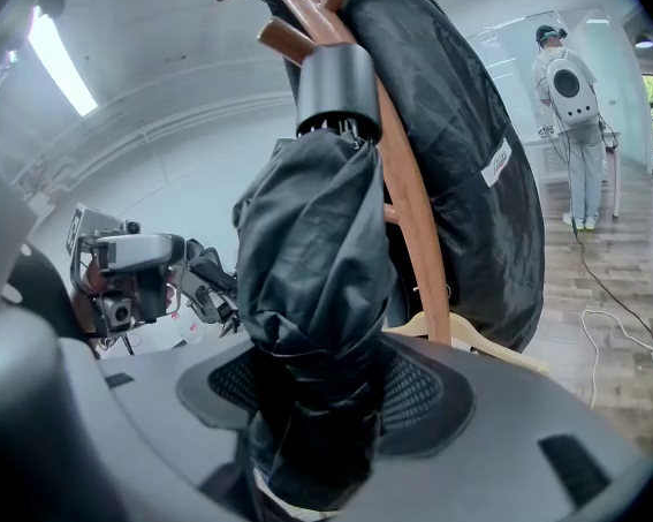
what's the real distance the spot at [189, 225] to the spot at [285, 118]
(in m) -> 2.554
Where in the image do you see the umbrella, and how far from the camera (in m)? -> [312, 246], 0.067 metres
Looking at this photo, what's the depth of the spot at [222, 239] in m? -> 2.465
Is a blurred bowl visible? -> No
